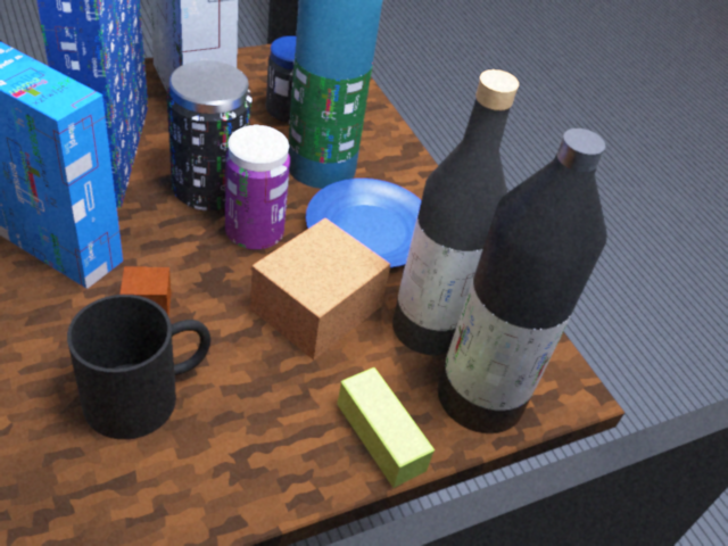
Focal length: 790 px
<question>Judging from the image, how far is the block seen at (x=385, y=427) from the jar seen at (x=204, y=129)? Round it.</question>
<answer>About 0.36 meters apart.</answer>
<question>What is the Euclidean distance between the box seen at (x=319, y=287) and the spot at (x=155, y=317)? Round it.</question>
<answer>They're about 0.16 meters apart.</answer>
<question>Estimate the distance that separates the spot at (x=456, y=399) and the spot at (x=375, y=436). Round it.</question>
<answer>About 0.09 meters, straight-line.</answer>
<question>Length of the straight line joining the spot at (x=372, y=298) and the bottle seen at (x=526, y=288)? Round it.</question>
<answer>0.23 meters</answer>
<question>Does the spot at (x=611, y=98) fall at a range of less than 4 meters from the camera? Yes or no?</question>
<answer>yes</answer>
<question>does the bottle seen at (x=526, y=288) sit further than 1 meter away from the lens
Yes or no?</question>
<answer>no</answer>
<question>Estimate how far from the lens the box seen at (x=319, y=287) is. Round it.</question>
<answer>0.76 meters, roughly.</answer>
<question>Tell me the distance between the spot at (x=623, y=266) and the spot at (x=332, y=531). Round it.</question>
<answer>My estimate is 1.07 meters.</answer>
